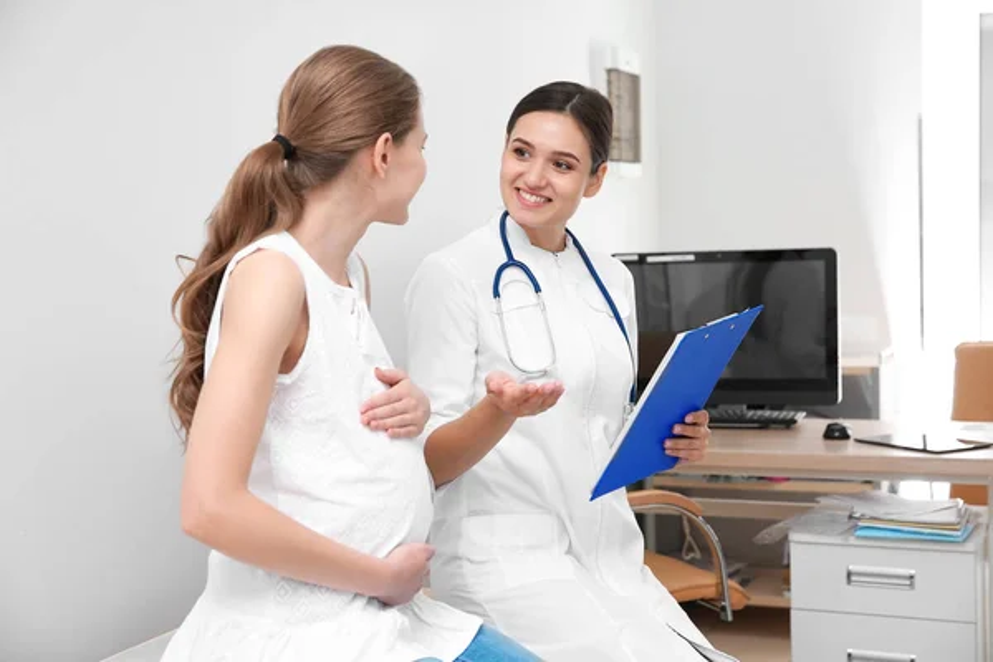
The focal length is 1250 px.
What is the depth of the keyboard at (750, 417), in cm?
321.1
